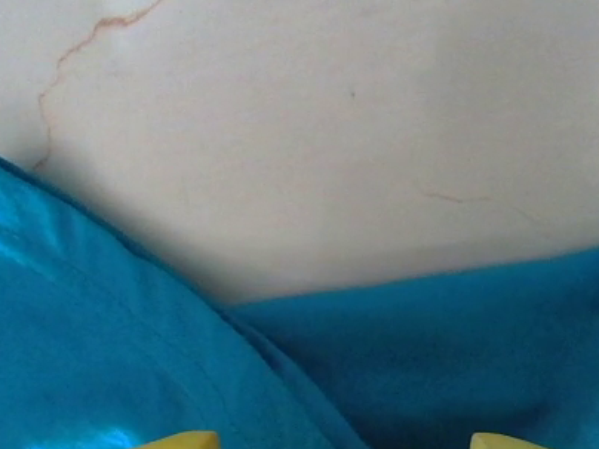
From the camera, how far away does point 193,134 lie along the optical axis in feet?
0.41

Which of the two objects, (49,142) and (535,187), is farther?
(49,142)

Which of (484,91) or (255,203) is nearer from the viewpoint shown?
(484,91)

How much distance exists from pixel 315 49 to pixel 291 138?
0.059ft

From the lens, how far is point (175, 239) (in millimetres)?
135

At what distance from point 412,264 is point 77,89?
82 millimetres

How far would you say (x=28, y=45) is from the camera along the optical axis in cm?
13.3

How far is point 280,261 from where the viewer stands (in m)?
0.13

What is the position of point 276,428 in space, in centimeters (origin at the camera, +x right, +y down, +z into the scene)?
(-0.5, 4.1, 11.5)

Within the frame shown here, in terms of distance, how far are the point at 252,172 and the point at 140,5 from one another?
0.04 m

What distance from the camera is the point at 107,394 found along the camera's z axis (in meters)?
0.13

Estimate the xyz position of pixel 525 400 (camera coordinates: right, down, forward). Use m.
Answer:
(0.043, 0.033, 0.106)

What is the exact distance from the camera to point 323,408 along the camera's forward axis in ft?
0.38

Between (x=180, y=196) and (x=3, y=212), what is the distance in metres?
0.04

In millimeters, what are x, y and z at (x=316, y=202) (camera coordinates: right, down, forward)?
(4, -5, 121)

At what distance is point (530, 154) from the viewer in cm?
10.6

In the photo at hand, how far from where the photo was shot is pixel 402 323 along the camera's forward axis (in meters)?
0.11

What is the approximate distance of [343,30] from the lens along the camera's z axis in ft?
0.36

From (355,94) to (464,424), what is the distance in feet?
0.22
